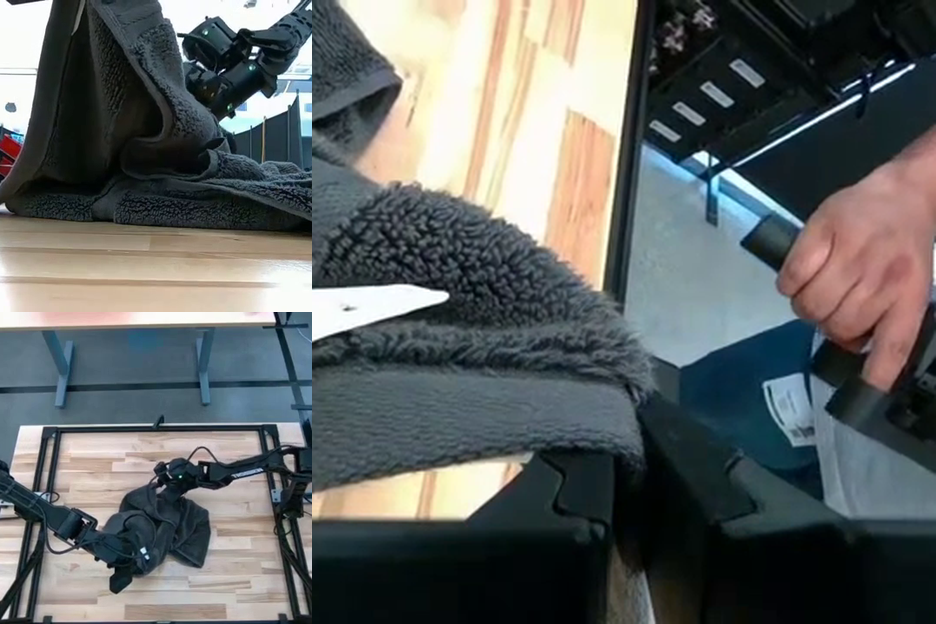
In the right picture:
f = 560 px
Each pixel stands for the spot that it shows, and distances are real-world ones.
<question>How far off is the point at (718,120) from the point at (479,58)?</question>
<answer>roughly 15.6in</answer>
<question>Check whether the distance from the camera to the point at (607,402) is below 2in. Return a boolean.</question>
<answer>false</answer>
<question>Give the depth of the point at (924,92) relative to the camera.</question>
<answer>roughly 51.6in</answer>
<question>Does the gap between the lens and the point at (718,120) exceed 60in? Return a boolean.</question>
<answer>false</answer>
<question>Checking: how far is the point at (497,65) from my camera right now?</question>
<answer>roughly 14.8in</answer>
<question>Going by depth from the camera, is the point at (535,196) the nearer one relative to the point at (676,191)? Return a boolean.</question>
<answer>true</answer>
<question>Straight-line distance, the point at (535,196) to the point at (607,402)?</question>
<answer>roughly 11.7in</answer>
